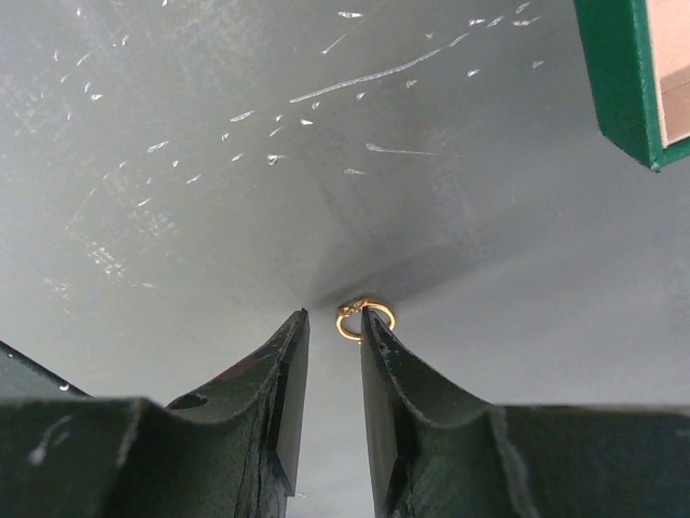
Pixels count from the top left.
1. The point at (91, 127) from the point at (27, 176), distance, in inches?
1.1 inches.
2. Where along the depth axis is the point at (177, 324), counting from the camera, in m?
0.161 metres.
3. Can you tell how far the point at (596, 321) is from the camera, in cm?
15.9 centimetres.
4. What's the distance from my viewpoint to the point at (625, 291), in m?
0.150 metres.
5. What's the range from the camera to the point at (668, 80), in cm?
10.2 centimetres.
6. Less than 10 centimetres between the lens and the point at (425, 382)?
Yes.
